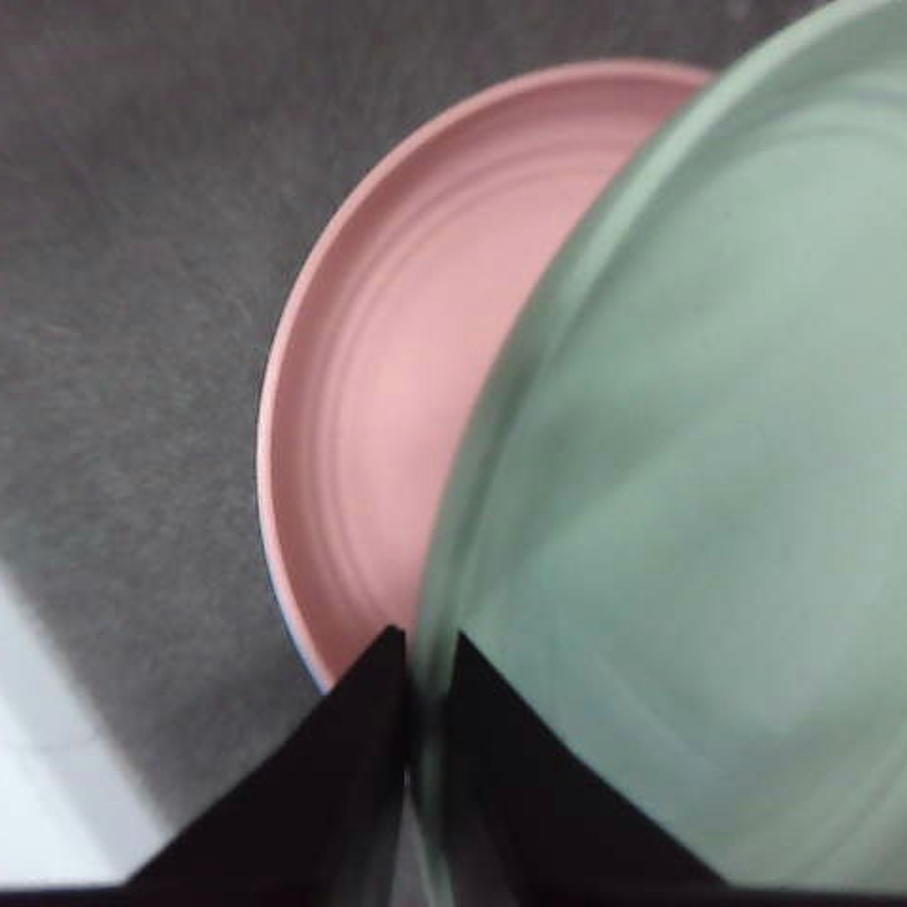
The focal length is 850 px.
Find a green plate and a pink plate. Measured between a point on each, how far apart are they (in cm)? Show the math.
Green plate: pixel (743, 513), depth ≈ 15.8 cm
Pink plate: pixel (403, 361), depth ≈ 23.1 cm
Gap in the image plane ≈ 7.4 cm
Depth gap = 23.1 - 15.8 = 7.3 cm
Straight-line distance = sqrt(gap in the image plane^2 + depth gap^2) = sqrt(7.4^2 + 7.3^2) = 10.4 cm
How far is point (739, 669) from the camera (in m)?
0.167
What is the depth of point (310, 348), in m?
0.213
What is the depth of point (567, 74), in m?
0.211
